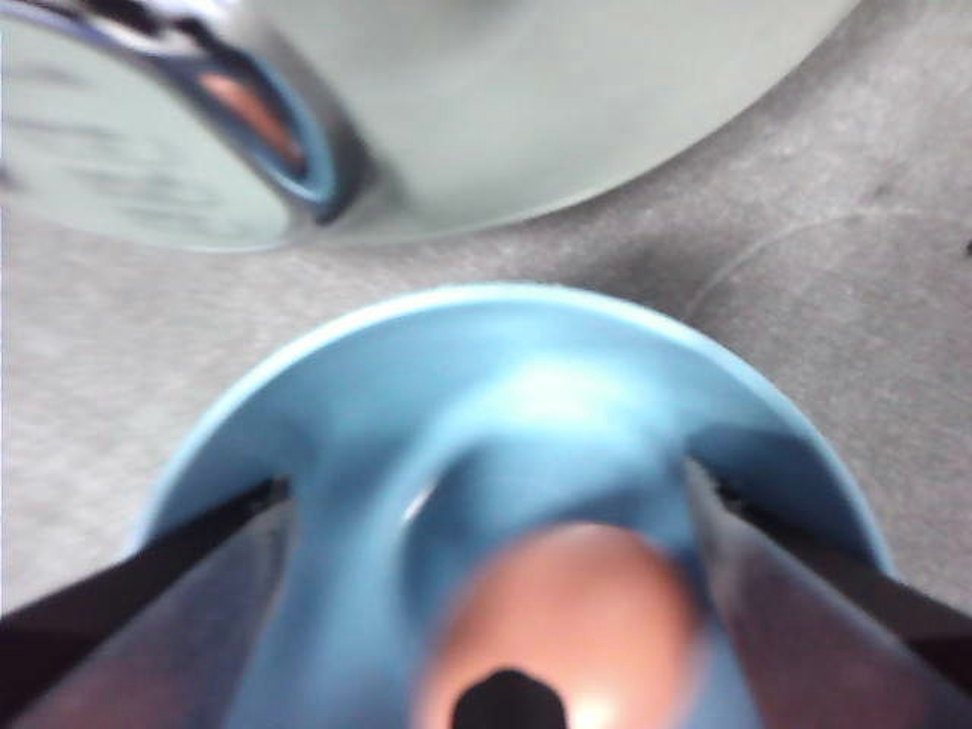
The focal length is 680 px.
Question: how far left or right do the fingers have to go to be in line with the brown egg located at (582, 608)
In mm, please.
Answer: Right by 14 mm.

